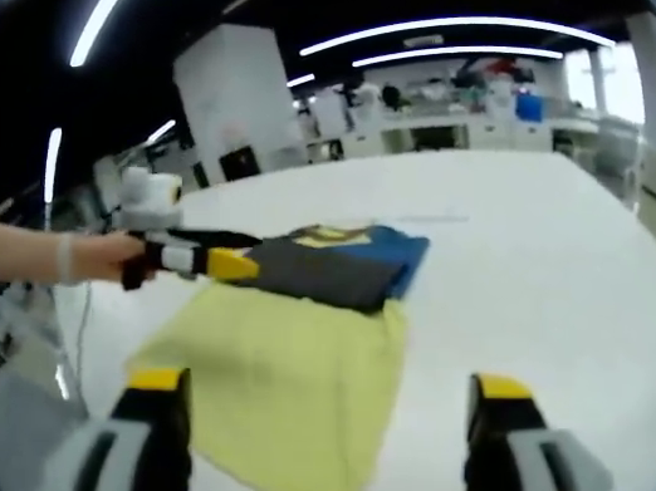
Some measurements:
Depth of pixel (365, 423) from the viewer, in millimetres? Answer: Maybe 181 millimetres.
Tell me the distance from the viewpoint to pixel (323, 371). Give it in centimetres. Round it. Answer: About 24 centimetres.
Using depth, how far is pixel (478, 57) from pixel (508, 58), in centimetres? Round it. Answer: Close to 77 centimetres.
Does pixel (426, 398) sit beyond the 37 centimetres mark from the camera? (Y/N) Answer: N
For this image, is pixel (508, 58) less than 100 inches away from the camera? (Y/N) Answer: N
